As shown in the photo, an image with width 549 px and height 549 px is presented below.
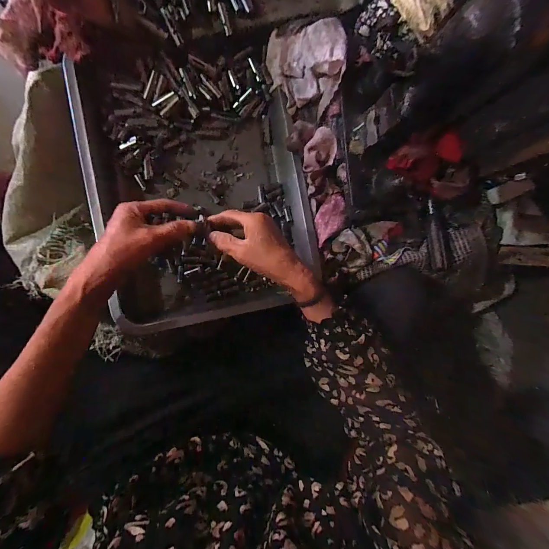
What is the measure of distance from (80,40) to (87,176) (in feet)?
0.499

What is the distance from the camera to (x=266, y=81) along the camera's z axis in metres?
0.419

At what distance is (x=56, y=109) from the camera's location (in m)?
0.368

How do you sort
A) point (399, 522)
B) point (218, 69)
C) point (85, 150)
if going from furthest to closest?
point (218, 69)
point (85, 150)
point (399, 522)

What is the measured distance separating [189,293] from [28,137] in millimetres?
276

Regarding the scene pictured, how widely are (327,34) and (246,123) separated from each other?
15.2 centimetres

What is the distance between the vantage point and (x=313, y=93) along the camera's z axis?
39.7 centimetres

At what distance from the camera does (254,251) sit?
12.33 inches

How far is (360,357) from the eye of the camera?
32.7 cm

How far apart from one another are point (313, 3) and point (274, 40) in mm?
67

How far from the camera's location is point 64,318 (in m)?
0.270

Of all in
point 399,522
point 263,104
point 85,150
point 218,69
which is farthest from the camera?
point 263,104

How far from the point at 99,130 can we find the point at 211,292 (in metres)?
0.258

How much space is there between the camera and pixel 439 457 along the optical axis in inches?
11.93

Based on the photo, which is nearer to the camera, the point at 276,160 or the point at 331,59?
the point at 331,59

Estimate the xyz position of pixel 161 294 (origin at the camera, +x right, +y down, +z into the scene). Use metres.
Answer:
(-0.159, 0.028, 0.399)

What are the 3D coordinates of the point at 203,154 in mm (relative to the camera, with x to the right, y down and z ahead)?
(-107, -179, 426)

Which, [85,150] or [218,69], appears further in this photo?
[218,69]

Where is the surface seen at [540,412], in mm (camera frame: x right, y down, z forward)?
(661, 342, 706)

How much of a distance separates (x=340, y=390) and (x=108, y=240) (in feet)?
1.028

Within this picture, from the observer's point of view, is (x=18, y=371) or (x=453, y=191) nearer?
(x=18, y=371)

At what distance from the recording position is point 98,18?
1.084 ft

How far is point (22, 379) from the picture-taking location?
0.871 feet
